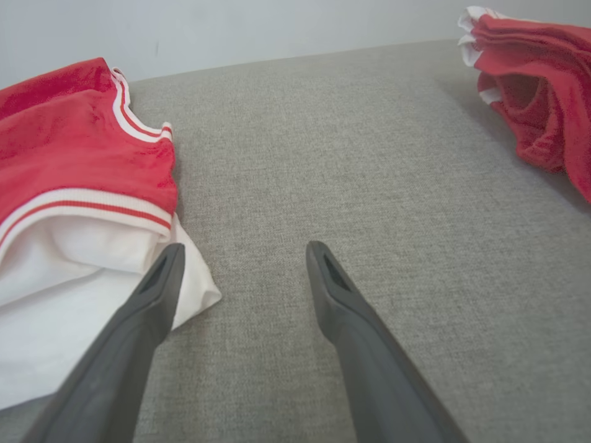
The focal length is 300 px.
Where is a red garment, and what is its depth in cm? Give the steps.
Position in the image: (565, 79)
Opposite edges: (546, 170), (572, 26)
Apparent size = sqrt((572 - 546)^2 + (170 - 26)^2) = 146 px
Real size: about 7.0 cm
Distance from the camera = focal length * real size / apparent size = 300 * 7.0 / 146 = 14.4 cm
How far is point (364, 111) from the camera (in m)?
0.215
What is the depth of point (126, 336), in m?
0.073
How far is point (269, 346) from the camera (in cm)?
11.3
